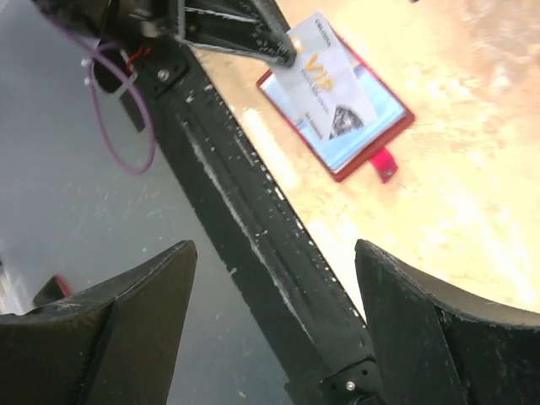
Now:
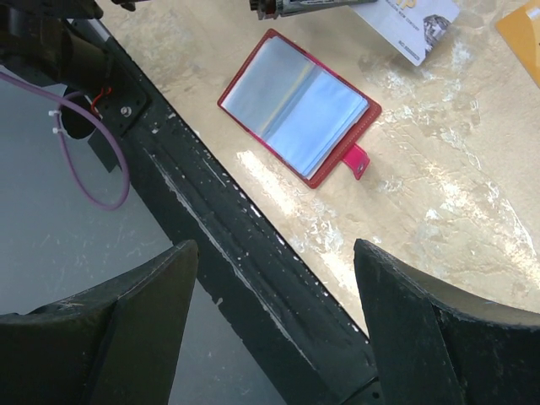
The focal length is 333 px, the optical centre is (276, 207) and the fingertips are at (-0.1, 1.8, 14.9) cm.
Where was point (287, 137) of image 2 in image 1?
[320, 130]
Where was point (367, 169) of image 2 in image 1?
[393, 174]
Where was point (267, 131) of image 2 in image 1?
[301, 121]
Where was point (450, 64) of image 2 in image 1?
[489, 87]
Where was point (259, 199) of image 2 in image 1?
[284, 183]
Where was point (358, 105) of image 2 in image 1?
[394, 112]
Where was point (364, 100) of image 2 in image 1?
[401, 108]
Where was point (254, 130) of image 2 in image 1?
[289, 117]
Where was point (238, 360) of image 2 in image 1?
[243, 325]
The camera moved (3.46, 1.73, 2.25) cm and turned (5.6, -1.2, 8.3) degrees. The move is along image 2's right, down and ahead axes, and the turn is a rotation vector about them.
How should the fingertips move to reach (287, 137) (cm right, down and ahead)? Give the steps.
Match in image 1: (320, 130)
Lens distortion: small
Corrected for the turn = (320, 130) rotated by (-5.6, 1.2, -8.3) degrees = (317, 157)
Parallax in x = 317 - 287 = 30 px
Pixels from centre = 317 - 276 = 41 px
Depth = (focal length × move right - pixels from centre × move ahead) / parallax = (333 × 3.46 - 41 × 2.25) / 30 = (1152.18 - 92.25) / 30 = 1059.93 / 30 = 35.3 cm
Right of the camera = (x - centre x) × depth / focal length = (287 - 276) × 35.3 / 333 = 1.2 cm
Down from the camera = (y - centre y) × depth / focal length = (137 - 207) × 35.3 / 333 = -7.4 cm
From the fingertips = (right, down, depth) - fingertips = (1.2, -7.4, 35.3) - (-0.1, 1.8, 14.9) = (1.3, -9.2, 20.4) cm
Between the fingers? no
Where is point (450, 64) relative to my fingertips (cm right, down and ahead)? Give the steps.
Match in image 1: (489, 87)
Lens distortion: small
Corrected for the turn = (489, 87) rotated by (-5.6, 1.2, -8.3) degrees = (475, 92)
Parallax in y = 92 - 64 = 28 px
Pixels from centre = 92 - 207 = -115 px
Depth = (focal length × move down - pixels from centre × move ahead) / parallax = (333 × 1.73 - (-115) × 2.25) / 28 = (576.09 - (-258.75)) / 28 = 834.84 / 28 = 29.8 cm
Right of the camera ≈ 15.8 cm
Down from the camera ≈ -13.0 cm
From the fingertips = (right, down, depth) - fingertips = (15.8, -13.0, 29.8) - (-0.1, 1.8, 14.9) = (15.9, -14.8, 14.9) cm
Between the fingers? no
